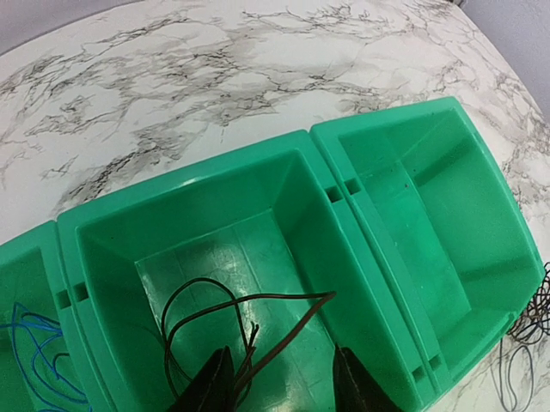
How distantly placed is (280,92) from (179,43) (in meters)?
0.117

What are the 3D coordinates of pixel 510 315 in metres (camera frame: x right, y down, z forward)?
(0.169, 0.076, 0.158)

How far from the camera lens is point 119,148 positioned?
0.196 meters

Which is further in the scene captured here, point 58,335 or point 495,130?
point 495,130

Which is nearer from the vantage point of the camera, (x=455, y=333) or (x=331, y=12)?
(x=455, y=333)

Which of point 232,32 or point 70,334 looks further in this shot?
point 232,32

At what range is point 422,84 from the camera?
0.279 m

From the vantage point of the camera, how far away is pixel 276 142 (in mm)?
126

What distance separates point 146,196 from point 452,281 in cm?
22.6

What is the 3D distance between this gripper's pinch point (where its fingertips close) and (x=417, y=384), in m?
0.063

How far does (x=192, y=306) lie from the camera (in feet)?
0.550

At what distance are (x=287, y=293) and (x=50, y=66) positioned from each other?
0.319 meters

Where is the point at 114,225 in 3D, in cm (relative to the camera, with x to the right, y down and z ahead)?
(-7.1, 0.6, 11.1)

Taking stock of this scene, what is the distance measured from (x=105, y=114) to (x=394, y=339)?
25.5 cm

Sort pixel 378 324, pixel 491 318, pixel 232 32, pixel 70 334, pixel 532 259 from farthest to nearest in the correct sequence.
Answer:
pixel 232 32 > pixel 491 318 > pixel 532 259 > pixel 378 324 > pixel 70 334

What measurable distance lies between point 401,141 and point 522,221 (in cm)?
9.9

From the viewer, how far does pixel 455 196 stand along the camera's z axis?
7.42 inches

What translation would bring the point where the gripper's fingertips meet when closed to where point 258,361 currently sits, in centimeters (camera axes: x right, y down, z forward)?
(-1.5, 4.0, 7.1)

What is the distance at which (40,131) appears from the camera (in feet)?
0.615

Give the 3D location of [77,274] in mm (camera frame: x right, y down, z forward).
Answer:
(-79, 24, 92)

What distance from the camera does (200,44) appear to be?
0.798ft

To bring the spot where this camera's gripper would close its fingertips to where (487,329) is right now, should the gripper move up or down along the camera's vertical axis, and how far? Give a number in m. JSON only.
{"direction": "down", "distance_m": 0.030}

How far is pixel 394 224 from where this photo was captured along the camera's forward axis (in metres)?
0.211

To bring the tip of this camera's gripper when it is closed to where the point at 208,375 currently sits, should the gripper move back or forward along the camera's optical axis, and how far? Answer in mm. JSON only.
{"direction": "back", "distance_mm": 20}

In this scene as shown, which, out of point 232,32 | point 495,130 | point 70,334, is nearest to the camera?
point 70,334

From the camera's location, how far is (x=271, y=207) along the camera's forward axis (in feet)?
0.632

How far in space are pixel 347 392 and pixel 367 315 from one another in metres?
0.051
